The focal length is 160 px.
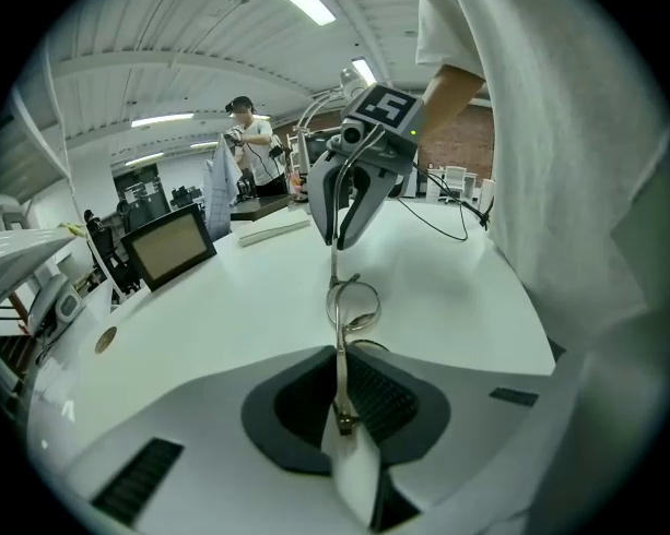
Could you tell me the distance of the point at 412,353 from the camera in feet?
0.381

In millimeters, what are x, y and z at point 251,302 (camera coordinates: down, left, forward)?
(42, 98, 181)

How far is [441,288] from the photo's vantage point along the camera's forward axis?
0.558ft

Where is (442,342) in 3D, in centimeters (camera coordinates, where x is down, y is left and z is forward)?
(6.4, -9.0, 11.9)

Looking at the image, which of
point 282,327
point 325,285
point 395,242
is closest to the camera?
point 282,327

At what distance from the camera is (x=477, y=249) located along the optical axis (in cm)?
22.8

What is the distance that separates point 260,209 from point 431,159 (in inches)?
173.81

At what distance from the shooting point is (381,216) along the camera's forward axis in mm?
386

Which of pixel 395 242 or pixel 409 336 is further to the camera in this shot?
pixel 395 242

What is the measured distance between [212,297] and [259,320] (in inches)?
3.74

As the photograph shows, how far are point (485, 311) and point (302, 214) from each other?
40.8cm

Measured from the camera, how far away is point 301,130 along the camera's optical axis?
1.231ft

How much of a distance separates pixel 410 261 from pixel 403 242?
0.191ft

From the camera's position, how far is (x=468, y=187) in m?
2.898

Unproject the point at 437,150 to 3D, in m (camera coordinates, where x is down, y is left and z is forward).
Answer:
(-2.950, -2.584, 3.190)

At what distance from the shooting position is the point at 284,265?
243 mm

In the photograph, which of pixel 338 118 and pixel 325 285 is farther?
pixel 338 118

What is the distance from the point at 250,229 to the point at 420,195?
15.281ft

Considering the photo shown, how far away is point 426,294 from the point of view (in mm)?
167

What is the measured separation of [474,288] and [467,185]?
436.5cm

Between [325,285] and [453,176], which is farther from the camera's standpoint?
[453,176]

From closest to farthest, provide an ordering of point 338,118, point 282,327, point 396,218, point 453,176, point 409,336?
point 409,336
point 282,327
point 396,218
point 453,176
point 338,118

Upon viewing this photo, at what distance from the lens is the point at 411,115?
0.396ft
